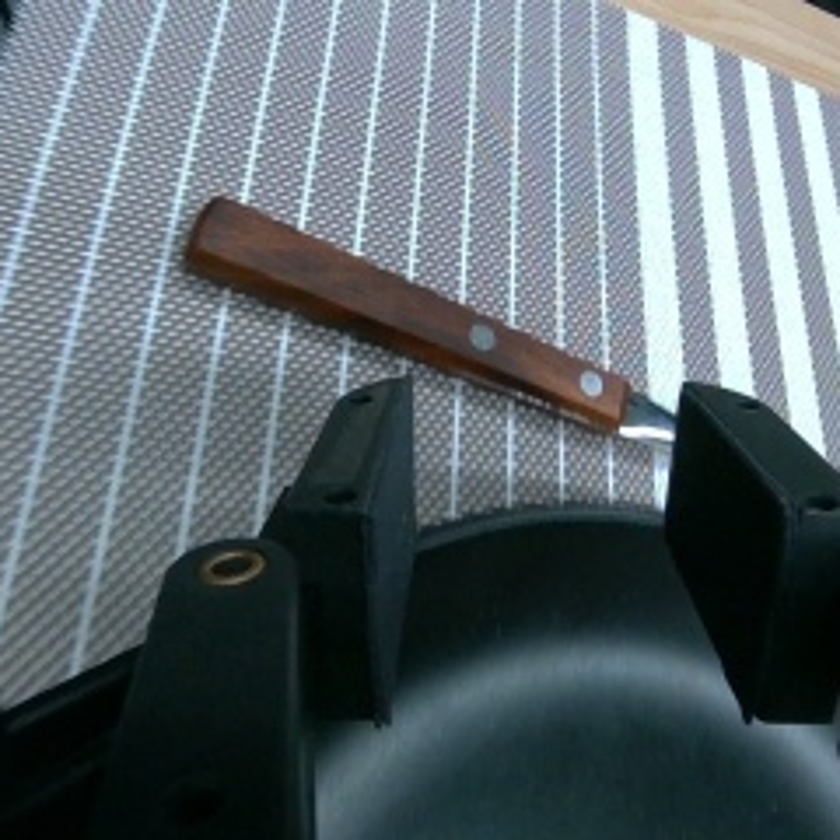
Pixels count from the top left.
I'm curious how wide the wooden handle near (250, 253) is. Reply in plain English. Answer: Edge to edge, the wooden handle near (250, 253) spans 15 mm.
What's your best estimate of how long the wooden handle near (250, 253) is? Reply in plain English. Answer: Taking its longest dimension, the wooden handle near (250, 253) measures about 97 mm.
In three-dimensional space, how far apart are the wooden handle near (250, 253) and the grey striped placemat near (582, 169)? Reply in plain English. Answer: The wooden handle near (250, 253) and the grey striped placemat near (582, 169) are 100 mm apart.
